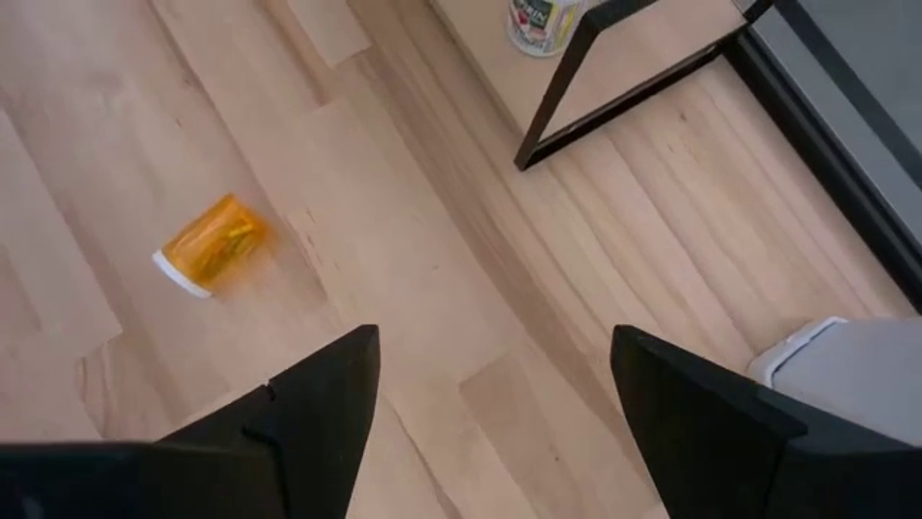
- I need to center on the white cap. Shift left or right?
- left
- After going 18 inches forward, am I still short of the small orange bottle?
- no
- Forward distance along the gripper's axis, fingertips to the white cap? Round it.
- 8 inches
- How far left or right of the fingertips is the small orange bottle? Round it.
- 7 inches to the left
